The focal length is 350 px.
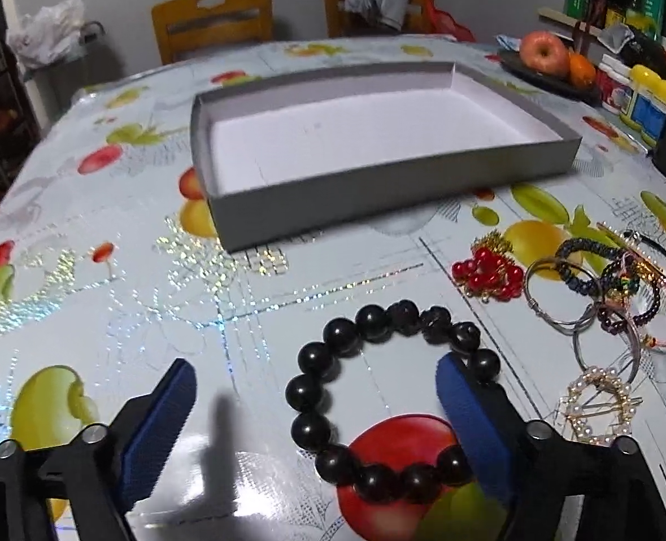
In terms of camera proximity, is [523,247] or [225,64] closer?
[523,247]

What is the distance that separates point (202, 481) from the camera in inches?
4.18

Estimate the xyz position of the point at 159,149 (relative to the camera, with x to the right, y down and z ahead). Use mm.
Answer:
(-159, -112, 278)

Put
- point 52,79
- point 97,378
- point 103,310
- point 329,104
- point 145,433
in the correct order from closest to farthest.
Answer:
1. point 145,433
2. point 97,378
3. point 103,310
4. point 329,104
5. point 52,79

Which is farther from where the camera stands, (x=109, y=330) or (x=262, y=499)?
(x=109, y=330)

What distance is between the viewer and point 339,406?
0.129 m

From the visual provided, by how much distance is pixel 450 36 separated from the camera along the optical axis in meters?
0.608

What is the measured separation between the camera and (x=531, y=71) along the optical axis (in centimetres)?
41.6

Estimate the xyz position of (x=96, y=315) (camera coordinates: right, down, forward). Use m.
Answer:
(-0.128, 0.025, 0.156)

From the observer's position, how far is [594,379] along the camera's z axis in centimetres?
12.5

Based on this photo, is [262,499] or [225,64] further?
[225,64]

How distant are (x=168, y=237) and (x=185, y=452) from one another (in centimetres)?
13.1

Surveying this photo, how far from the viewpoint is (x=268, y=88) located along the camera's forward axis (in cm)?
29.8

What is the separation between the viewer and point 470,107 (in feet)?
1.074

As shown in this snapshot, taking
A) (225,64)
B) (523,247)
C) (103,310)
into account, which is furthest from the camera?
(225,64)

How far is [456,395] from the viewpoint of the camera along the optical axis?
3.86 inches

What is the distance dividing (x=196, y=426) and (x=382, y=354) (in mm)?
83

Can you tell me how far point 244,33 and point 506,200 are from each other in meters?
1.140

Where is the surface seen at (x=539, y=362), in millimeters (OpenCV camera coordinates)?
(96, 43, 137)

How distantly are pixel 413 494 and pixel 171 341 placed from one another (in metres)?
0.122

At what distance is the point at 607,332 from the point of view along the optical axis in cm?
14.4

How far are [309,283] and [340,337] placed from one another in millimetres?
41

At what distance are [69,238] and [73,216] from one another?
3.1cm
